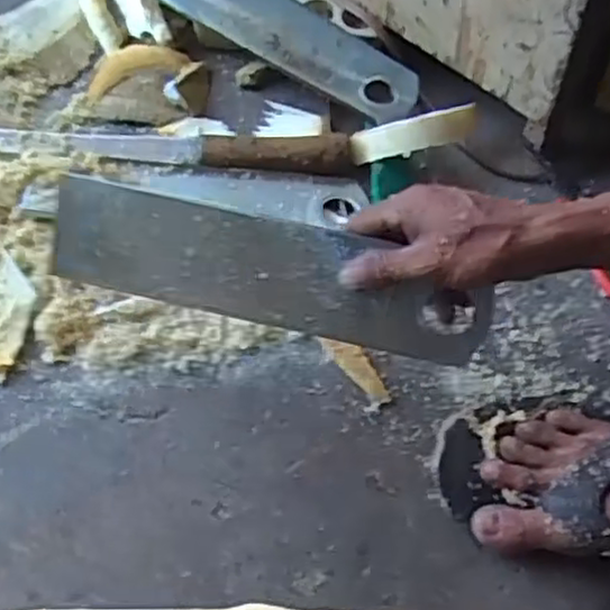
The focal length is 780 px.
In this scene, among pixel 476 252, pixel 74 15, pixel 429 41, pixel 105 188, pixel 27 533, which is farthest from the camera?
pixel 74 15

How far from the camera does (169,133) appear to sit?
0.761 meters

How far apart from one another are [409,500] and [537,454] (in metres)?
0.102

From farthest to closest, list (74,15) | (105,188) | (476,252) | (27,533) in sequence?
1. (74,15)
2. (27,533)
3. (105,188)
4. (476,252)

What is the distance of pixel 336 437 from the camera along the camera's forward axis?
0.619 meters

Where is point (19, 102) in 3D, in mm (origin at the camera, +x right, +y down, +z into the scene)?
(-287, -203, 772)

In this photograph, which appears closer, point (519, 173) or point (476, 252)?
point (476, 252)

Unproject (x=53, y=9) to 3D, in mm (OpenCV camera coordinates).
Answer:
(-275, -323, 833)

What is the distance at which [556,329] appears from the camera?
0.668m

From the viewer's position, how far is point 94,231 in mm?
541

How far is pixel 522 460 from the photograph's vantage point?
0.585m

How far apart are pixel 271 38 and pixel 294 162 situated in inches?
5.90

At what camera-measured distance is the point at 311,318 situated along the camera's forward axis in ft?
1.769

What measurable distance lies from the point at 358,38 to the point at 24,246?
15.11 inches

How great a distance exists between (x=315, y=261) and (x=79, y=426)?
245 mm

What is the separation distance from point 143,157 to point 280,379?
9.62 inches

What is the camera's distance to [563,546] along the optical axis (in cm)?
54.6

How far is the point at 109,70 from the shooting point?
30.40 inches

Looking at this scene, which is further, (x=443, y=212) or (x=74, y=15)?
(x=74, y=15)

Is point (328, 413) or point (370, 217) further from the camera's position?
point (328, 413)

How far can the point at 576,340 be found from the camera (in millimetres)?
662

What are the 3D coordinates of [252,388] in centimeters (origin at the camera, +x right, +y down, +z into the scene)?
(-4.3, 6.7, 63.8)

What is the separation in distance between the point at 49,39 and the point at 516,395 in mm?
593
